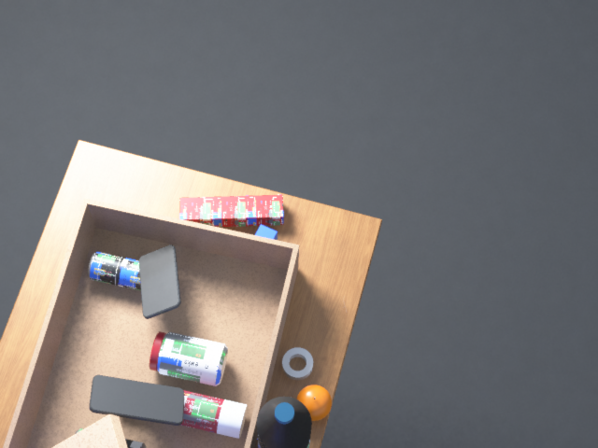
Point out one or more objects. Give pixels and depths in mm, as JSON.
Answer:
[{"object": "box", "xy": [233, 210], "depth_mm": 2232}, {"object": "phone", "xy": [136, 399], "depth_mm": 2033}]

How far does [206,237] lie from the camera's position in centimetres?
216.9

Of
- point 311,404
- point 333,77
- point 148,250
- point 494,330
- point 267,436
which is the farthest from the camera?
point 333,77

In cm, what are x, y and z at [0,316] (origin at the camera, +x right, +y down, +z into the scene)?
(-74.9, 23.3, 298.4)

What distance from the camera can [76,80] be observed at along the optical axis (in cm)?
324.2

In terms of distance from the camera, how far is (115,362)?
7.074ft

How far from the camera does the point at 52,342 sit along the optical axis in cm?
211.6

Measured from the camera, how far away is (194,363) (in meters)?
2.082

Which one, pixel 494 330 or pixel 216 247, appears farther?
pixel 494 330

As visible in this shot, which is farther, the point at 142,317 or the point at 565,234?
the point at 565,234

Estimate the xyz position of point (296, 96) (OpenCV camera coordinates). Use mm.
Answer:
(-6, -347, 3234)

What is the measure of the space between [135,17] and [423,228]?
1004 millimetres

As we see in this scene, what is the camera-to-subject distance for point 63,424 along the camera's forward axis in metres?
2.112

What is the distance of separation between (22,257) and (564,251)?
4.579ft

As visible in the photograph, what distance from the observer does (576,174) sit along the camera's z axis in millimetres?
3160

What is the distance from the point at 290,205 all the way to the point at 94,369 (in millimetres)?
480

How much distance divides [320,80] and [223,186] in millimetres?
1031

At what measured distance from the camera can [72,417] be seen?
2.117 metres
